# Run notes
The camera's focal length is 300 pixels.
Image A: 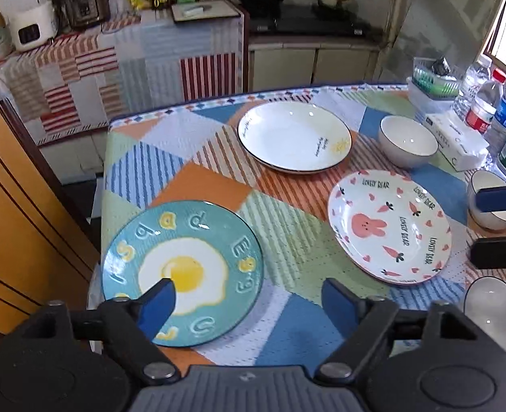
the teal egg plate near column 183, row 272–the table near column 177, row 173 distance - 7.3 inches
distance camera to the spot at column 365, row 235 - 16.0 inches
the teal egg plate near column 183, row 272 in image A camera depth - 14.4 inches
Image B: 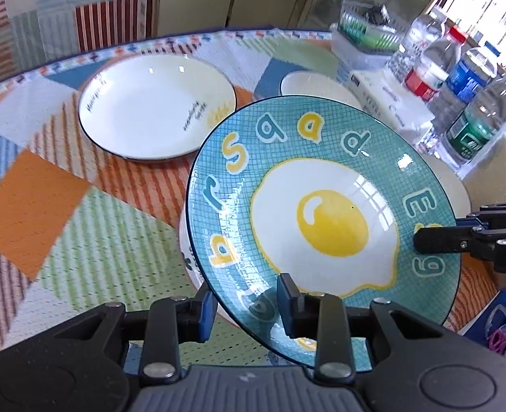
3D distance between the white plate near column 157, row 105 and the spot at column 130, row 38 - 37.9 inches
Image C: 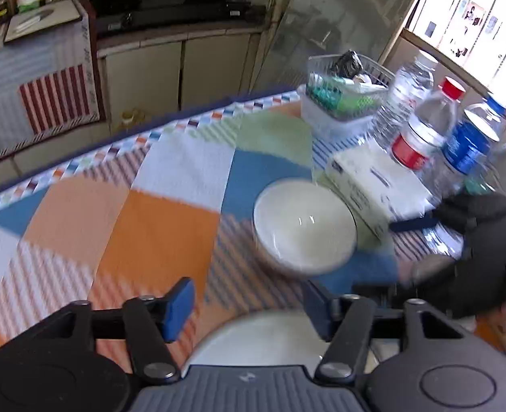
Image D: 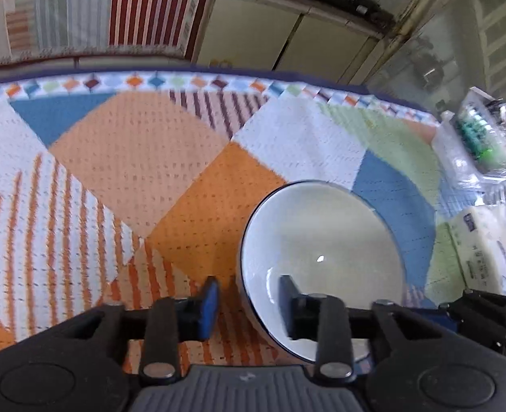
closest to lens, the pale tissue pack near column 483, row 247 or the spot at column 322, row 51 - the pale tissue pack near column 483, row 247
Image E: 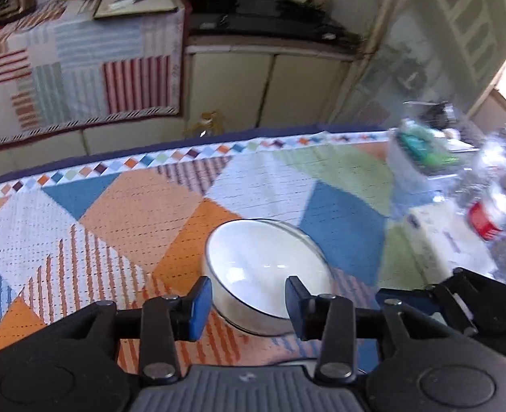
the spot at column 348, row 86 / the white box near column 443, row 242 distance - 38.6 inches
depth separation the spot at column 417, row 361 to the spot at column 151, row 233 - 11.1 inches
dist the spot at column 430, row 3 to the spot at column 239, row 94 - 33.0 inches
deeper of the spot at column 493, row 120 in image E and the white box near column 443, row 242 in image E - the spot at column 493, row 120 in image E
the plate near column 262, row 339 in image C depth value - 10.2 inches
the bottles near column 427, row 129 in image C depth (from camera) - 14.5 inches
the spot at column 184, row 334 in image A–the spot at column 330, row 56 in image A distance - 58.1 inches
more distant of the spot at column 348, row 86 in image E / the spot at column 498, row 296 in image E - the spot at column 348, row 86 in image E
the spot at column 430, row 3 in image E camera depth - 25.4 inches
